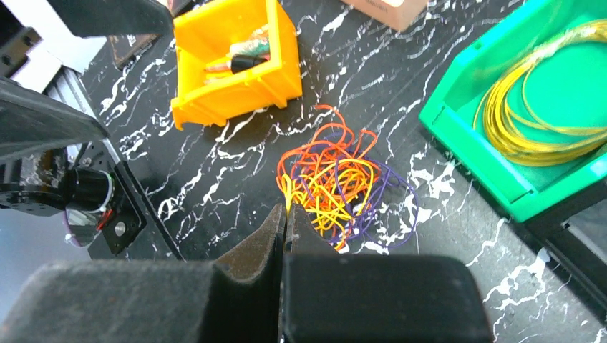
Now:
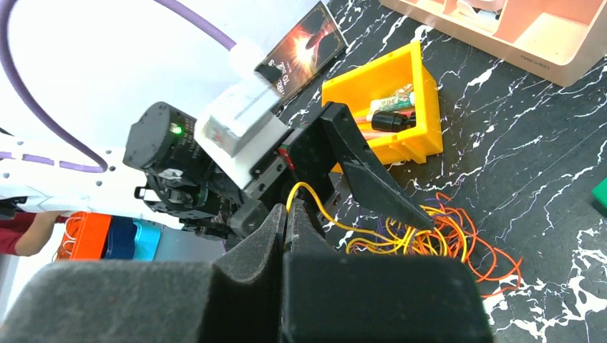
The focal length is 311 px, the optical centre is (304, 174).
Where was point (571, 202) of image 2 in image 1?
[406, 132]
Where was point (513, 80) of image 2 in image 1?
[361, 24]
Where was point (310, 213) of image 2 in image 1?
moved
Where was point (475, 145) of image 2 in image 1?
[331, 87]
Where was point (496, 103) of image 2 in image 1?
[347, 47]
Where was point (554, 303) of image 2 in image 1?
[394, 221]
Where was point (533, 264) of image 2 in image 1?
[379, 190]
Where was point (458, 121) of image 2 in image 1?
[315, 64]
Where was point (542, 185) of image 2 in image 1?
[384, 119]
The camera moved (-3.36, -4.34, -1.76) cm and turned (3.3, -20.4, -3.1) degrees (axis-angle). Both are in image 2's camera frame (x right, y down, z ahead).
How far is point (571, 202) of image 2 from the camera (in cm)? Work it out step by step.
In image 1: (406, 132)
Lens distortion: small
Corrected for the turn = (406, 132) rotated by (-3.3, 20.4, 3.1) degrees = (553, 153)
Disparity in y = 153 − 202 = -49 px
Pixels from centre = 153 − 174 = -21 px
Depth = (focal length × move down − pixels from centre × move ahead) / disparity = (311 × (-4.34) − (-21) × (-1.76)) / (-49) = (-1349.74 − 36.96) / (-49) = -1386.7 / (-49) = 28.3 cm
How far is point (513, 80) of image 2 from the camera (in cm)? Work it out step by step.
In image 1: (361, 24)
Lens distortion: small
Corrected for the turn = (361, 24) rotated by (-3.3, 20.4, 3.1) degrees = (495, 32)
Disparity in y = 32 − 80 = -48 px
Pixels from centre = 32 − 174 = -142 px
Depth = (focal length × move down − pixels from centre × move ahead) / disparity = (311 × (-4.34) − (-142) × (-1.76)) / (-48) = (-1349.74 − 249.92) / (-48) = -1599.66 / (-48) = 33.3 cm
